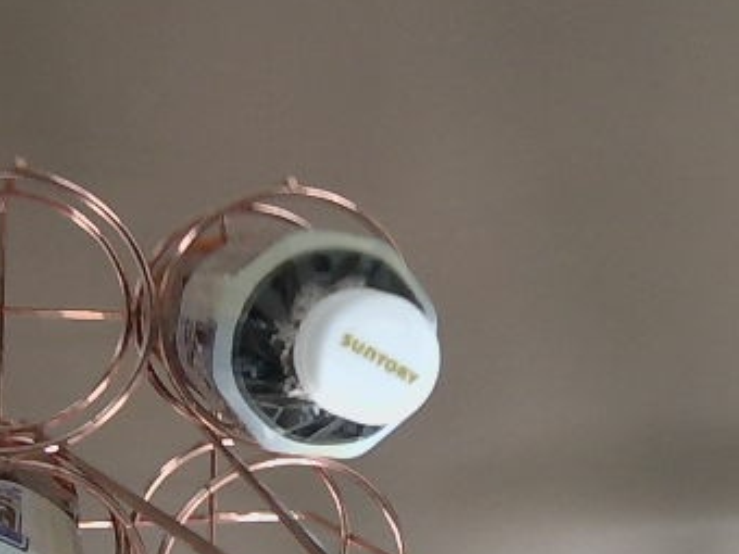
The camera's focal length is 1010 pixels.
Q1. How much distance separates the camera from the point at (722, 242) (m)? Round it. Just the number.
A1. 0.62

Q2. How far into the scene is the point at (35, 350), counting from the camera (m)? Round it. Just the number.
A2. 0.51

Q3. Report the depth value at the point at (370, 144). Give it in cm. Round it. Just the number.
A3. 56

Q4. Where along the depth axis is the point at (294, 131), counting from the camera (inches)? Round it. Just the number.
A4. 22

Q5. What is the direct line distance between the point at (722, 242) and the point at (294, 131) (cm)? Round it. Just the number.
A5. 27

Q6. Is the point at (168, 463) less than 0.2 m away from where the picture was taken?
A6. No

